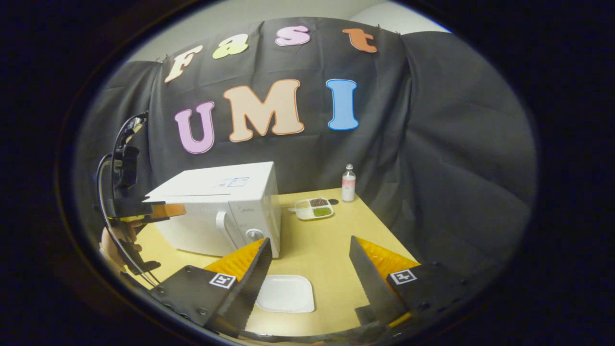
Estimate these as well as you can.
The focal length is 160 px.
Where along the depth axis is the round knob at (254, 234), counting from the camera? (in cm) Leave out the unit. 32.8
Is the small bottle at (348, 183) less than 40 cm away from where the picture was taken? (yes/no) no
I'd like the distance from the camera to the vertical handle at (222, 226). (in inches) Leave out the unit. 11.0
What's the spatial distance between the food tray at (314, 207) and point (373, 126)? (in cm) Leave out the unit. 54.7
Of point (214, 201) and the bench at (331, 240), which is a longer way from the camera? bench at (331, 240)
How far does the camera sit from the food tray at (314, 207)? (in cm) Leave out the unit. 65.3
